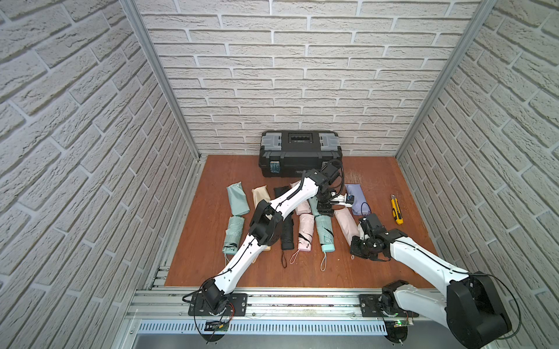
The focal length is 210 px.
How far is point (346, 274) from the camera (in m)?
0.831
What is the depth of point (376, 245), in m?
0.637
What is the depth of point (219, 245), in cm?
89.9
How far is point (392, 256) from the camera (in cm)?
60.8
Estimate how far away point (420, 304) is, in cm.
55.3
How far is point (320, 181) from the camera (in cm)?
72.5
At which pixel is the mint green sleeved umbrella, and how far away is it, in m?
(324, 231), 0.903 m
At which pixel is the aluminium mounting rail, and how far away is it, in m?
(261, 305), 0.767 m
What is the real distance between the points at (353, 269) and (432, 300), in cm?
33.4
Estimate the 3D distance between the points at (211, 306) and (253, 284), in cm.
19.1
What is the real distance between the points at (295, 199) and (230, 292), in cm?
36.8
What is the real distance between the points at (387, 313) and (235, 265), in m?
0.553
